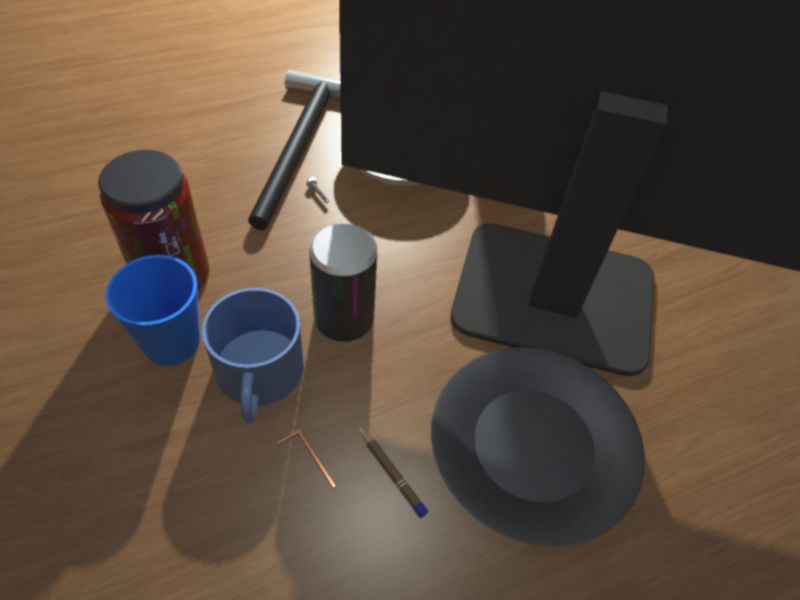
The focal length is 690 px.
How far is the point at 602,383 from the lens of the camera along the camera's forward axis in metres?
0.711

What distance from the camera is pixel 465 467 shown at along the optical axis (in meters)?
0.653

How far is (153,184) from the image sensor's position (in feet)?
2.139

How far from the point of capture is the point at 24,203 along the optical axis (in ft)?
2.733

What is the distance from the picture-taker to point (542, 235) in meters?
0.839

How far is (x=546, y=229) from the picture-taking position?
2.817 ft

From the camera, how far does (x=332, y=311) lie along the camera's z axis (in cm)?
69.4

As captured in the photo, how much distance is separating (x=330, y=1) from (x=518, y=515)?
0.888 meters

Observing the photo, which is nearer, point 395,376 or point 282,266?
point 395,376

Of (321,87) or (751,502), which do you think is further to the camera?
(321,87)

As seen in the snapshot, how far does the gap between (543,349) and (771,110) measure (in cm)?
30.9

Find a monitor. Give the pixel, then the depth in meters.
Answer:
[582, 146], 0.610 meters

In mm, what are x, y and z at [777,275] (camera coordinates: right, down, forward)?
(458, -30, 836)

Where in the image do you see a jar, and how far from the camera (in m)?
(152, 210), 0.647 m

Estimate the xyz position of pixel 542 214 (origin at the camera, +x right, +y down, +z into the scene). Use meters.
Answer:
(0.181, -0.109, 0.874)

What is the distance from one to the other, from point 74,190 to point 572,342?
0.625 meters

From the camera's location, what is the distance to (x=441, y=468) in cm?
64.4

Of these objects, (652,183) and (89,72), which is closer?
(652,183)

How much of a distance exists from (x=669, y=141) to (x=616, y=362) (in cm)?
24.8
